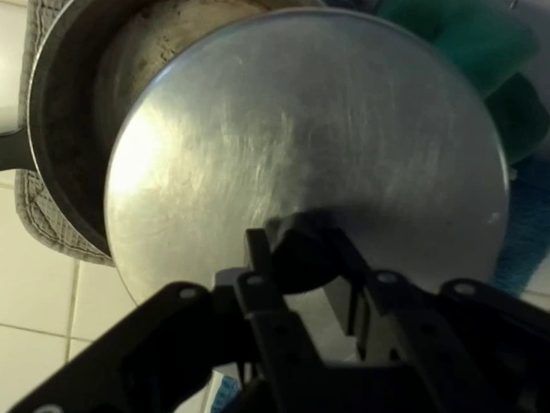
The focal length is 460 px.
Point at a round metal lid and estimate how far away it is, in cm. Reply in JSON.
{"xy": [310, 113], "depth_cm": 15.5}
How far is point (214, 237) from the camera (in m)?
0.170
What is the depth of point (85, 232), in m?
0.247
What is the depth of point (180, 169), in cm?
16.4
